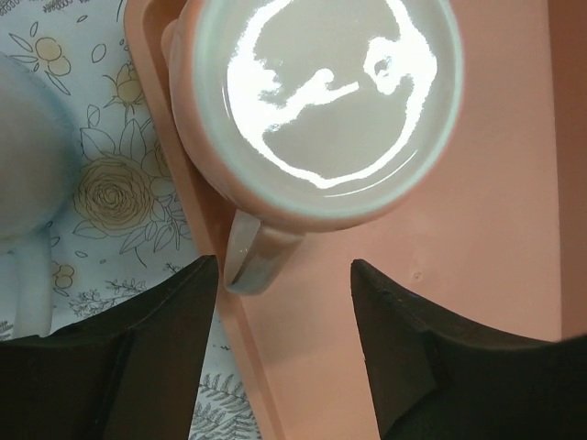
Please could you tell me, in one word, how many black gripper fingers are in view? Two
Given the surface at (579, 198) and the spot at pixel (320, 102), return the one farther from the camera. The surface at (579, 198).
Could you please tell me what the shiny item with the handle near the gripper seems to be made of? Glazed ceramic
Tell me how far into the scene the surface at (542, 95) sits, measured from the camera. In centimetres, please. 20.5 cm.
what is distance of the surface at (314, 201) to the camera
In centimetres, please. 9.4 cm.
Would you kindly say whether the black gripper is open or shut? Open
Distance, the surface at (160, 67) to the surface at (579, 198)? In centimetres, please. 24.3 cm.
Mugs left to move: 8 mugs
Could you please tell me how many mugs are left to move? 8 mugs
